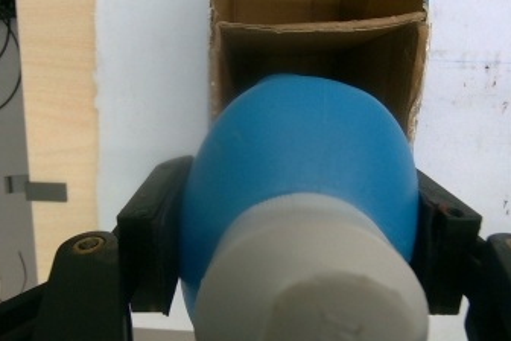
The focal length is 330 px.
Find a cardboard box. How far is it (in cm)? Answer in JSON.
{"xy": [333, 26], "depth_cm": 14.8}
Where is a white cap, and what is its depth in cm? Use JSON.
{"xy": [311, 280], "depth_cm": 4.8}
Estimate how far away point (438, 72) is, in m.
0.30
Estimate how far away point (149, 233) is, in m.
0.07
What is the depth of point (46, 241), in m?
0.38
